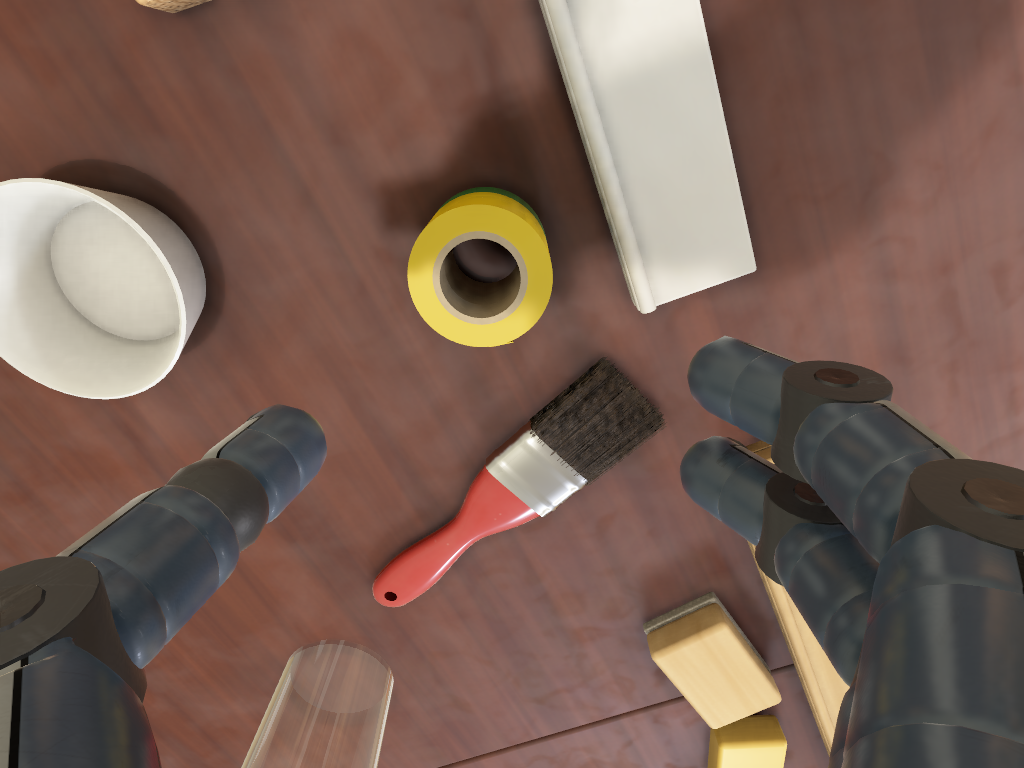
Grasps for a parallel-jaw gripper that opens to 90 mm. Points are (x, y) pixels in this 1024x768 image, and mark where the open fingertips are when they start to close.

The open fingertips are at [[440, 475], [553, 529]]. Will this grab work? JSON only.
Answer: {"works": true}

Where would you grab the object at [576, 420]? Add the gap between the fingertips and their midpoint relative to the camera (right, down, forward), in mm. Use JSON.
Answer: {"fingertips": [[456, 465], [533, 528]], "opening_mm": 66, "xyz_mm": [-10, 70, 365]}

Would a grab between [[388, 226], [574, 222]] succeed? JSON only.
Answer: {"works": true}

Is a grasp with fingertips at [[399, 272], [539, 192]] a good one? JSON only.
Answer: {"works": true}

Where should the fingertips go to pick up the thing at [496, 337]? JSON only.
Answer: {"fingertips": [[395, 241], [569, 282]]}

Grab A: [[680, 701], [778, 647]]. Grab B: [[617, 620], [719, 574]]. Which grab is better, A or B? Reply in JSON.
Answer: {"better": "A", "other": "misses"}

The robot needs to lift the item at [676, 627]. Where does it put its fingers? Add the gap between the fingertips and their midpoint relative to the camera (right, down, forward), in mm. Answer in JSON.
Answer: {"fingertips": [[661, 679], [775, 643]], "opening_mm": 83, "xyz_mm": [146, 197, 420]}

